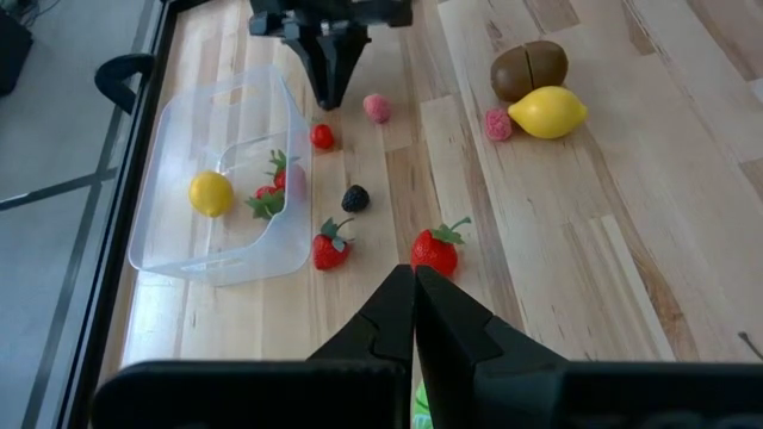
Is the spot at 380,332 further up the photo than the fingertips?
No.
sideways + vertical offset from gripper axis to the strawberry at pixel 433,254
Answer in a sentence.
The in-plane displacement from the gripper axis to the strawberry at pixel 433,254 amounts to 2.6 cm right and 7.1 cm down.
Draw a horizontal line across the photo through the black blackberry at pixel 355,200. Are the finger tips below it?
Yes.
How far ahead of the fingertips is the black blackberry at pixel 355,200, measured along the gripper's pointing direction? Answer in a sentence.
Along where the gripper points, the separation between its tips and the black blackberry at pixel 355,200 is 23.7 cm.
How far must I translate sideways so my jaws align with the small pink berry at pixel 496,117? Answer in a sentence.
The side-to-side move that centers the gripper on the small pink berry at pixel 496,117 is 8.8 cm right.
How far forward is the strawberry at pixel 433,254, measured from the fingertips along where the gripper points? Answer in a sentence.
The axial distance from the jaws to the strawberry at pixel 433,254 is 17.0 cm.
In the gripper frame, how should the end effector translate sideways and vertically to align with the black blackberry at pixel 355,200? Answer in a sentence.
In the gripper frame, pointing the fingers straight at the black blackberry at pixel 355,200 calls for a shift of 3.7 cm left and 4.9 cm down.
